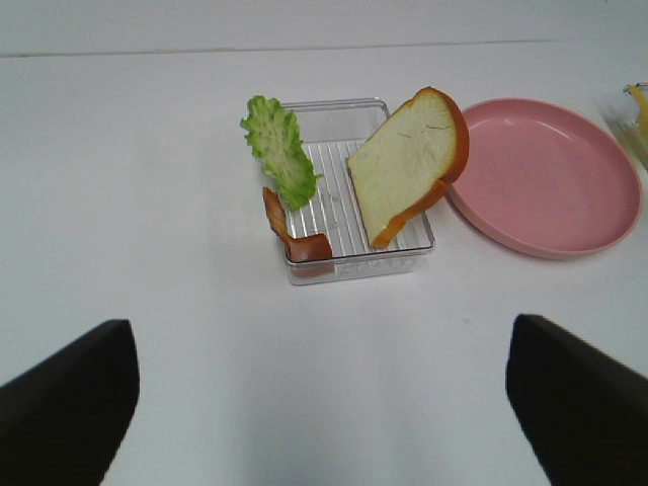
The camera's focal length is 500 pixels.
Ignore everything else; how wide is the white orange-crusted toy bread slice? Tell me briefly. Approximately 13.4 cm.
The white orange-crusted toy bread slice is how far from the camera? Tell me briefly. Roughly 45.2 cm.
